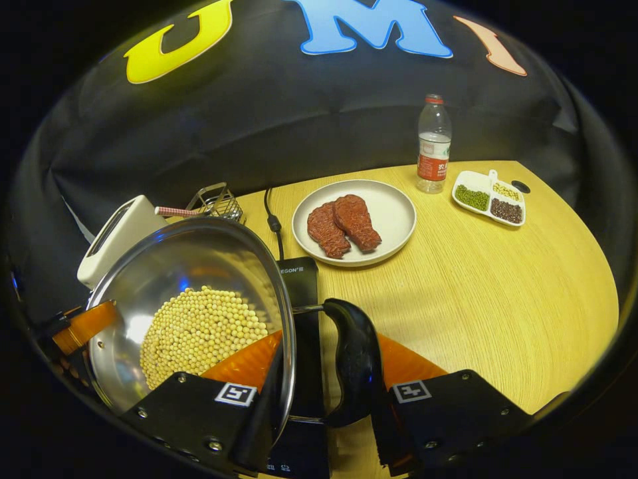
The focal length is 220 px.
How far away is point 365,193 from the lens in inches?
16.15

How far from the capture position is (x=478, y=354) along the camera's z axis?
0.546 feet

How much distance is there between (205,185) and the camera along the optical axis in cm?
46.7

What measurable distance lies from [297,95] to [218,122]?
180 millimetres

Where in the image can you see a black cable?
(273, 219)

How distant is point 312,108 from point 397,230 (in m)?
0.330

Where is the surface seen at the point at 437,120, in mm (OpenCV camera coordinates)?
(205, -237, 273)

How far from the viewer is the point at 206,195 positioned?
410 millimetres

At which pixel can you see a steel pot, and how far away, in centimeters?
(185, 266), 20.4 centimeters

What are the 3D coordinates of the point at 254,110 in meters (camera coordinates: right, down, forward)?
(-0.135, -0.310, 0.359)

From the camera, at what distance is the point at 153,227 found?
0.320 metres

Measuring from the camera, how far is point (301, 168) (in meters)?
0.484

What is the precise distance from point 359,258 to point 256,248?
0.202 m

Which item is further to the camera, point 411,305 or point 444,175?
point 444,175

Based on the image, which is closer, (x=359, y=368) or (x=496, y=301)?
(x=359, y=368)

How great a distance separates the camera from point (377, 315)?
0.250m

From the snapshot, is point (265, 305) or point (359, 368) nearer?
point (359, 368)

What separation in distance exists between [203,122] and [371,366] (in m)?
0.526

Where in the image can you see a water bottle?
[433,143]

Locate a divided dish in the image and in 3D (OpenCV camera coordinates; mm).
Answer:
(489,198), at (338, -95, 318)

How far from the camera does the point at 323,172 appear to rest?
49.6cm

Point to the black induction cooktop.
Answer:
[300,286]
